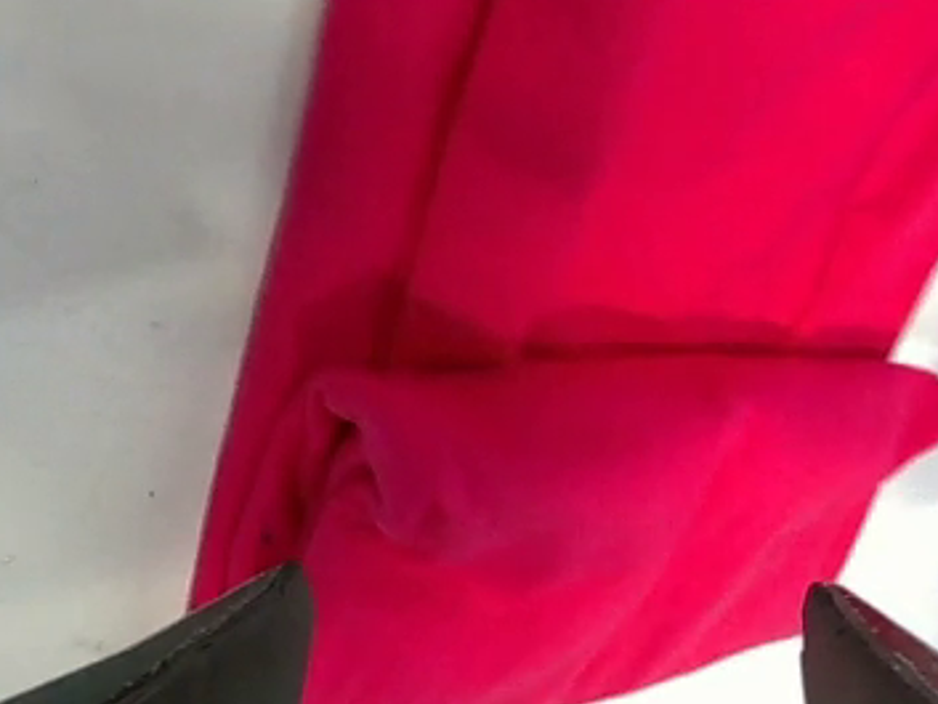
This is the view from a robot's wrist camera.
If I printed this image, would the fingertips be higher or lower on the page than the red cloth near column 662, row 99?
lower
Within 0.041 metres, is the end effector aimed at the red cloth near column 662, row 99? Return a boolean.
true
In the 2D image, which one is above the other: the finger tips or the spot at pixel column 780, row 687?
the finger tips
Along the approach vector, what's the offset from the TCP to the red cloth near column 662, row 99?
around 12.9 centimetres
